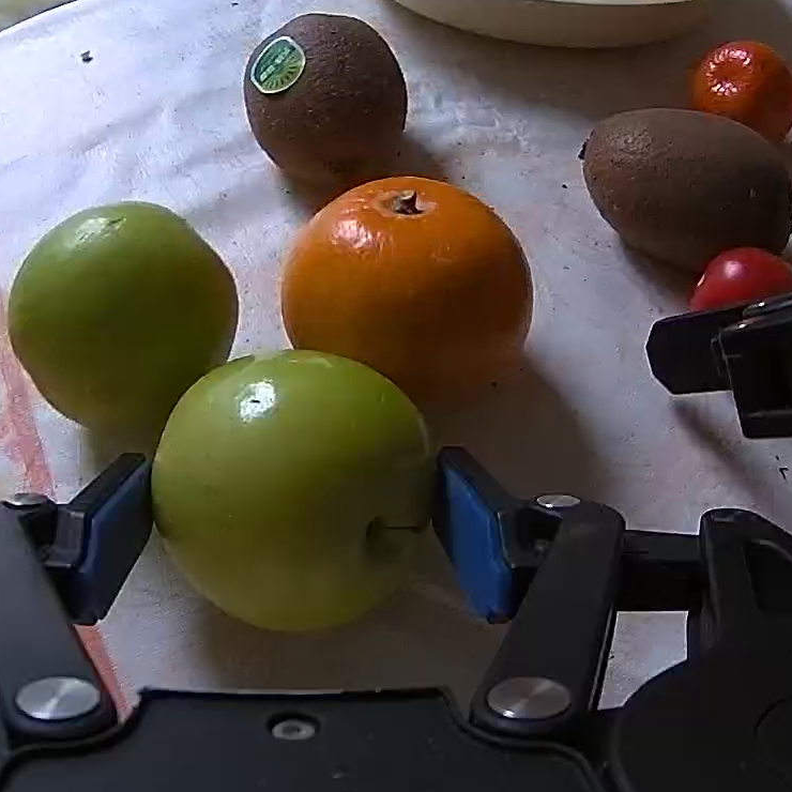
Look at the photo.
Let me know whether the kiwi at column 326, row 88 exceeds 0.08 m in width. no
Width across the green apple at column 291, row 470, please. Somewhere near 0.048 m.
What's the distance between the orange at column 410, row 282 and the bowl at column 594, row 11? Close to 0.154 m.
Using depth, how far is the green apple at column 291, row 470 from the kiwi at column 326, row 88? Straight line: 0.135 m.
